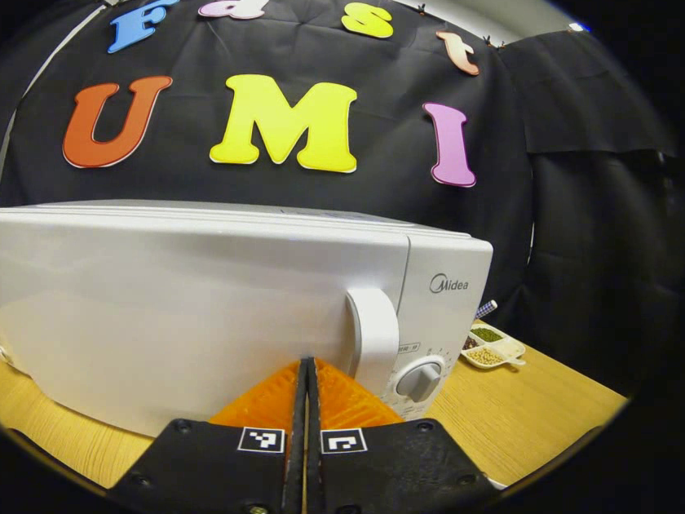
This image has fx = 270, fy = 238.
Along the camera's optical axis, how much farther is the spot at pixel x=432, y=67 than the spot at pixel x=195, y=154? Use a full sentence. Seen from the camera, the spot at pixel x=432, y=67 lies further off than the spot at pixel x=195, y=154 by about 13.7cm.
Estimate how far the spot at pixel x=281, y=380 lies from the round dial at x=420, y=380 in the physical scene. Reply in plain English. Straight-line distance, the round dial at x=420, y=380 to the spot at pixel x=281, y=380: 9.5cm.
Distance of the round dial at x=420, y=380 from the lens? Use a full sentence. The camera is separated from the round dial at x=420, y=380 by 15.3cm.
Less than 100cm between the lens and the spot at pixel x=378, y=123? yes
